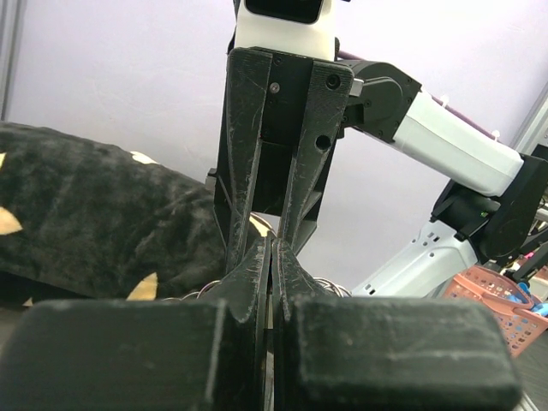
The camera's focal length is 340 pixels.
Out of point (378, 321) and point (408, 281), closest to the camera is point (378, 321).
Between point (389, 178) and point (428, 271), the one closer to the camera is point (428, 271).
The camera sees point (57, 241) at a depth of 404 millimeters.
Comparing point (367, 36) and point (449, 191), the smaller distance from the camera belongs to point (449, 191).
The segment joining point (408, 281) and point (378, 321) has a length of 416 millimeters.
